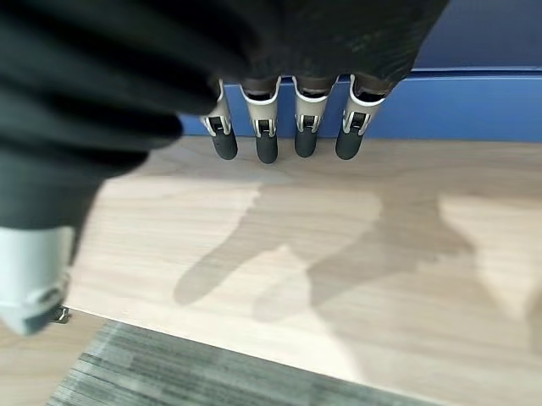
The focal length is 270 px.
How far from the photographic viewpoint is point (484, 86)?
12.1 cm

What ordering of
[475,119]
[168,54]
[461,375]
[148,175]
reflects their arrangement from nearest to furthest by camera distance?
[168,54]
[461,375]
[475,119]
[148,175]

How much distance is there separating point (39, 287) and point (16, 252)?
13 millimetres

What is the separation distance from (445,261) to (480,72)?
0.286ft

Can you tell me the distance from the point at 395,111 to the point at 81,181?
0.147m

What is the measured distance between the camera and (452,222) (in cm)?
12.9

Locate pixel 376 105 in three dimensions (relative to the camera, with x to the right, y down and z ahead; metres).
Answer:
(0.048, -0.045, 0.109)

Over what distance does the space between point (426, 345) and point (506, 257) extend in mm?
54

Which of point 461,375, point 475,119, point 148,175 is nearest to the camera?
point 461,375

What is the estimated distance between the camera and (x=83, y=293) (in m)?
0.170

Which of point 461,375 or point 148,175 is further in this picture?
point 148,175

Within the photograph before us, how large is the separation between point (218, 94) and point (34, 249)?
0.211 ft

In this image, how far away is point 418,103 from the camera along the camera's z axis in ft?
0.447

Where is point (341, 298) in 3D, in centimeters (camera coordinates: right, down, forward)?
(3.9, 3.8, 12.3)

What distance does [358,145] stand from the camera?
133mm

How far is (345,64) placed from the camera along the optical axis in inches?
2.78

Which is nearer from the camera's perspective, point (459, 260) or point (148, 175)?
point (459, 260)

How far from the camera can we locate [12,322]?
78 millimetres

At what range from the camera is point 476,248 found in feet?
0.400

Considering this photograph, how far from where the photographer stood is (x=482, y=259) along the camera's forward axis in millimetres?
119

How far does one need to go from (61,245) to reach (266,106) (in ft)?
0.318

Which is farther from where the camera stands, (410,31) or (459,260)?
(459,260)

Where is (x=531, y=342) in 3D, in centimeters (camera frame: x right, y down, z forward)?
(10.7, 5.0, 10.2)
